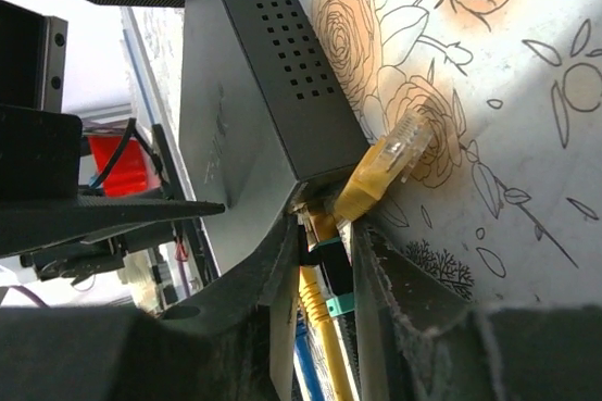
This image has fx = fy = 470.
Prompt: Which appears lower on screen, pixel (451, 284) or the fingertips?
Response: Pixel (451, 284).

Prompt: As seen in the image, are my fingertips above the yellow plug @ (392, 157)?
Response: No.

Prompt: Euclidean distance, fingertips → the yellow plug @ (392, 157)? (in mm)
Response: 45 mm.

